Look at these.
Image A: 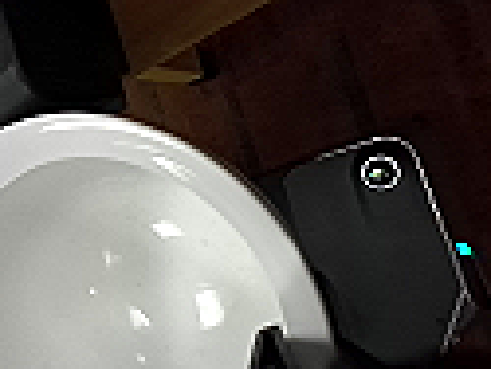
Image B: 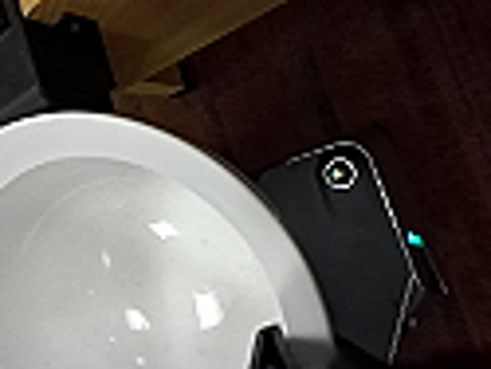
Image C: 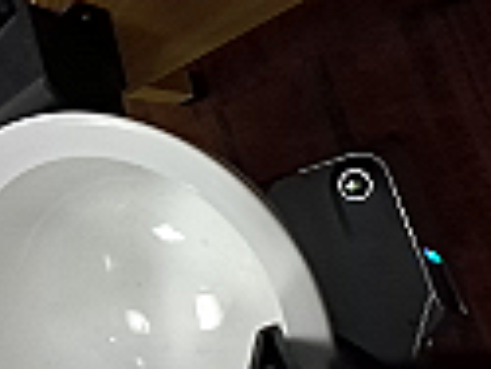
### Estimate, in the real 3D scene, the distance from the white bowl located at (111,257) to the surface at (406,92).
800 millimeters

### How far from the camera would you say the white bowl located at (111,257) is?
166 millimeters

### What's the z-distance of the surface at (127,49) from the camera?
256 millimeters

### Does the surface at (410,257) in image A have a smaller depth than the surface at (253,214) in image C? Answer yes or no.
no

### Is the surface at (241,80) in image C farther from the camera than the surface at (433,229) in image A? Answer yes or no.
yes

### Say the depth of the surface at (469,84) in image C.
741 millimeters

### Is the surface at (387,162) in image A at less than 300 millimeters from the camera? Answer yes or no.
no

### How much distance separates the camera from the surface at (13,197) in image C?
154 millimeters

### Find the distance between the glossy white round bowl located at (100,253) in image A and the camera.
171 millimeters

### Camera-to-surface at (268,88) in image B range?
971 millimeters

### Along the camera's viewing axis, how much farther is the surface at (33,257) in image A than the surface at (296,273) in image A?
39 millimeters

